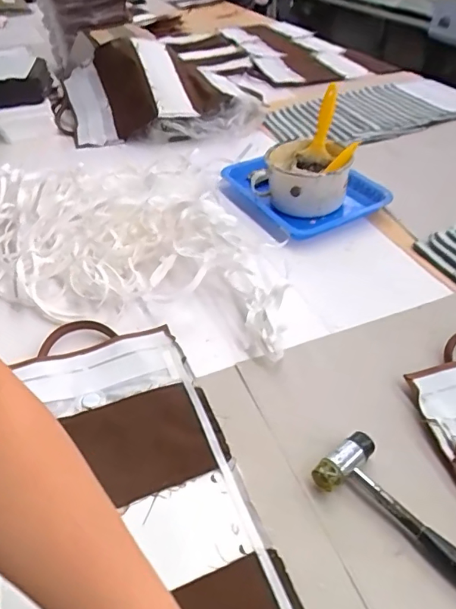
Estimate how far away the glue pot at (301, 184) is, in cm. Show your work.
Endpoints: (264, 175), (348, 175)
Physical size ≈ 15.1 cm
Size in pixels = 348 - 264 = 84 px
Focal length ≈ 480 px
Distance from the camera = focal length × physical size / size in pixels = 480 × 15.1 / 84 = 86.3 cm
